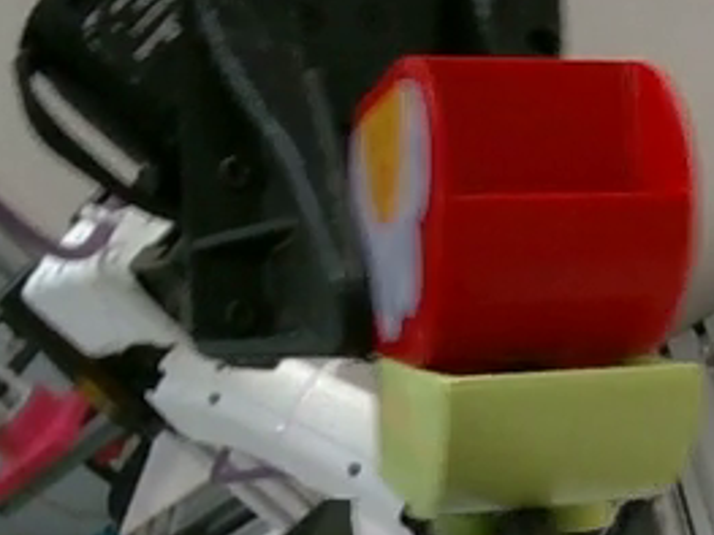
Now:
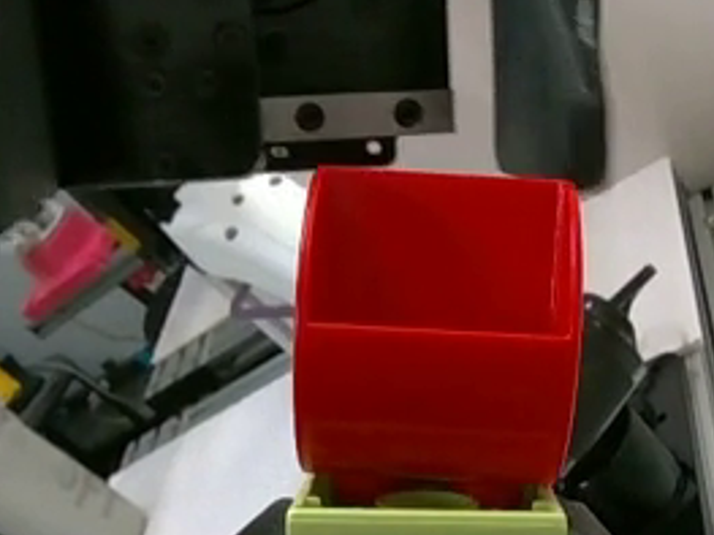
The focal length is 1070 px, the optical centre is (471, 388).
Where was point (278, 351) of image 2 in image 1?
[251, 516]
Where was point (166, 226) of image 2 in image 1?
[150, 393]
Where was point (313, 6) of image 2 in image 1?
moved
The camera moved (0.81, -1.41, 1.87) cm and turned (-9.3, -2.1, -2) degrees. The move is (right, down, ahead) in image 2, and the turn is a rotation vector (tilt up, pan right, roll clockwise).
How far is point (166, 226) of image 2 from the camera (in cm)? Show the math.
In image 1: (150, 393)
Lens distortion: small
With the camera's turn undone = (150, 393) rotated by (9.3, 2.1, 2) degrees = (191, 208)
Shift in x = 191 − 166 = 25 px
Pixels from centre = 191 − 471 = -280 px
Depth = (focal length × move right − pixels from centre × move ahead) / shift = (1070 × 0.81 − (-280) × 1.87) / 25 = (866.7 − (-523.6)) / 25 = 1390.3 / 25 = 55.6 cm
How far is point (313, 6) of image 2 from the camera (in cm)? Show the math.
In image 1: it moved, so can't triangulate
Depth by eye ≈ 20.9 cm
